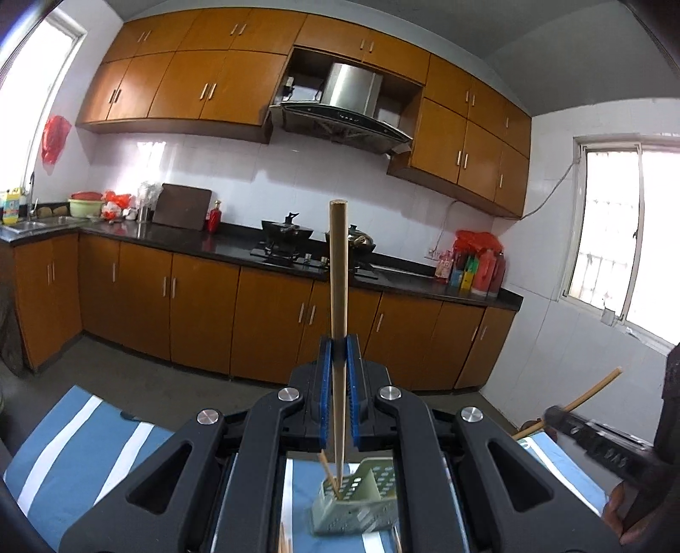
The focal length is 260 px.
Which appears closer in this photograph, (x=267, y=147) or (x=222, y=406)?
(x=222, y=406)

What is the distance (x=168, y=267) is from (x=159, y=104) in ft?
3.477

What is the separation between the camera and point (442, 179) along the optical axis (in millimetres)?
1564

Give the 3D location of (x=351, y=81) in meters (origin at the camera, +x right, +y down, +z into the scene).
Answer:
(0.077, -1.240, 1.337)

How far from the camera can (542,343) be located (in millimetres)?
1385

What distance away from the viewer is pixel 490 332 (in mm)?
1667

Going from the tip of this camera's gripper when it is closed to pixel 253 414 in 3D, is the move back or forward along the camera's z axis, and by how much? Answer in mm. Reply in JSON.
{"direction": "back", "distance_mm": 65}

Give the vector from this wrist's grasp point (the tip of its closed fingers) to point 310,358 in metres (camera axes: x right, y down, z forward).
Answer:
(-0.166, 0.433, 1.313)

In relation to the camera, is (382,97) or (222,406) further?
(382,97)

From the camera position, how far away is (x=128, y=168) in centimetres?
143.6

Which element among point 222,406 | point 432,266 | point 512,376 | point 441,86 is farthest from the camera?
point 432,266

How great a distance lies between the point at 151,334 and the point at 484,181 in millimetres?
2414

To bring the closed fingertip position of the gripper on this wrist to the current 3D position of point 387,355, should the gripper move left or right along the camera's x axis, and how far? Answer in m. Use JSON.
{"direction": "right", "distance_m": 0.294}

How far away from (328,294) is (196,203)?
113.0 centimetres

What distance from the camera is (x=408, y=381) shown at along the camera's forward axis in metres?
1.631

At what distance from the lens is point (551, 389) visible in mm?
1200

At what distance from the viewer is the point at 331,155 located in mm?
1744

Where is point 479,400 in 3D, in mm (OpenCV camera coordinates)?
(1137, 1008, 1734)

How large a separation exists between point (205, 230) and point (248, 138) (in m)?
0.703

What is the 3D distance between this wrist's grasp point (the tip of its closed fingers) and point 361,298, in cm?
129.4

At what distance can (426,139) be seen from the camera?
1.465 meters

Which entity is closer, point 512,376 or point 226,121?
point 226,121

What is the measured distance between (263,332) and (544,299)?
189.0cm

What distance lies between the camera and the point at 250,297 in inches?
50.90

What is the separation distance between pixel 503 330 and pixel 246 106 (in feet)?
7.638

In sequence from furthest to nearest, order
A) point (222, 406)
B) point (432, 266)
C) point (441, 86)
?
1. point (432, 266)
2. point (441, 86)
3. point (222, 406)

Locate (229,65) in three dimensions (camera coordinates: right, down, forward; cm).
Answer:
(-67.2, -129.4, 111.4)
